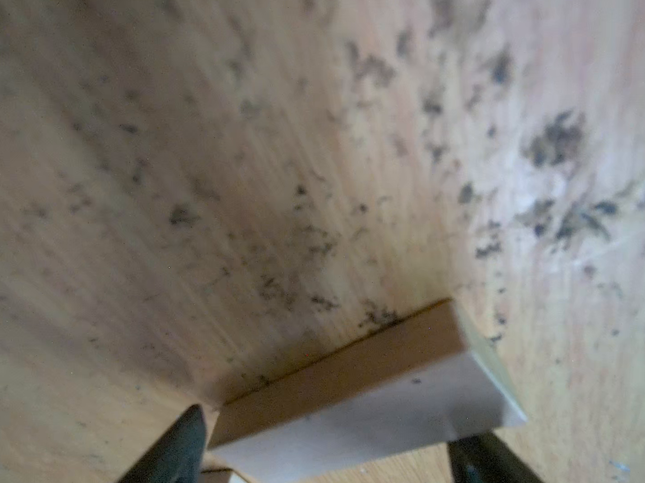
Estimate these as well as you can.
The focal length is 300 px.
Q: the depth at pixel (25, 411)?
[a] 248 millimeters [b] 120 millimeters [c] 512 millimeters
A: b
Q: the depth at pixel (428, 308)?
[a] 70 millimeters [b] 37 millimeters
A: a
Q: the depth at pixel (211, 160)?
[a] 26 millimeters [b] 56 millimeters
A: b
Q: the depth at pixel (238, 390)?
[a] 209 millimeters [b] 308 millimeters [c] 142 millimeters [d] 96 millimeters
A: d
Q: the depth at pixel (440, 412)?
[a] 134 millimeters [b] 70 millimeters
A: b
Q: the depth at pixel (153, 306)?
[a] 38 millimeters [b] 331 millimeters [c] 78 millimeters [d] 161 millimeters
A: c
